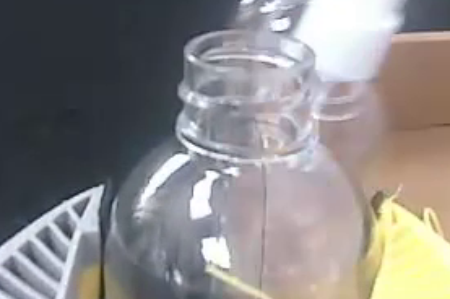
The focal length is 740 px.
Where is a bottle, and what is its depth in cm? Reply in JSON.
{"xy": [242, 195], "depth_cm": 10.5}
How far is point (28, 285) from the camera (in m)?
0.100
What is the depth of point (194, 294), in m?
0.104
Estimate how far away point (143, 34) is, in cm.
36.6
